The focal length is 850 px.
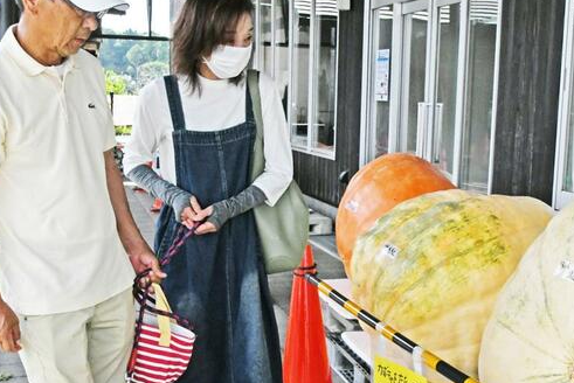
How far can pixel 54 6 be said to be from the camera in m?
2.68

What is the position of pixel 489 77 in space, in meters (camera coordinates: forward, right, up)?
(7.01, 1.67, 0.94)

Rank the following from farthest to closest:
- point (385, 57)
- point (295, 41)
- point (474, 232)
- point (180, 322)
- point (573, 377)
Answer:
point (295, 41), point (385, 57), point (474, 232), point (180, 322), point (573, 377)

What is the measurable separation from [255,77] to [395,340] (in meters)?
1.18

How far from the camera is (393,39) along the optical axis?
8.93 m

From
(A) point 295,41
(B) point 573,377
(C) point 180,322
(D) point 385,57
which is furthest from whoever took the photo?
(A) point 295,41

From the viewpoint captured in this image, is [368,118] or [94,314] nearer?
[94,314]

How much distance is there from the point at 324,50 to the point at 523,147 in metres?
6.01

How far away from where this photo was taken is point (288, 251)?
346 cm

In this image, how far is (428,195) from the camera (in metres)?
4.39

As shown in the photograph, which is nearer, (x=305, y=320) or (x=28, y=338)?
(x=28, y=338)

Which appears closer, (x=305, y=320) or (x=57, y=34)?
(x=57, y=34)

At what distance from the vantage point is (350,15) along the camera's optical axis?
10.0m

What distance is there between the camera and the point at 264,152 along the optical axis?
3.43 metres

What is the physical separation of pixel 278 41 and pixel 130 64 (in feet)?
191

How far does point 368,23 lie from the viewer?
948 cm

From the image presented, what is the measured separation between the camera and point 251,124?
3380mm

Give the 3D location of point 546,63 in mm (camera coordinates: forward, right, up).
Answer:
(5777, 1775, 877)

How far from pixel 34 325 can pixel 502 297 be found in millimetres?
1652

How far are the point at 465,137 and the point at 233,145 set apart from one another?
4.35 m

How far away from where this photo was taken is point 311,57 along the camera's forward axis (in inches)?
473

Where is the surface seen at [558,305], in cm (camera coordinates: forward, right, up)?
(277, 91, -38)

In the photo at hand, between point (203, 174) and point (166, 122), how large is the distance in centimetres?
24
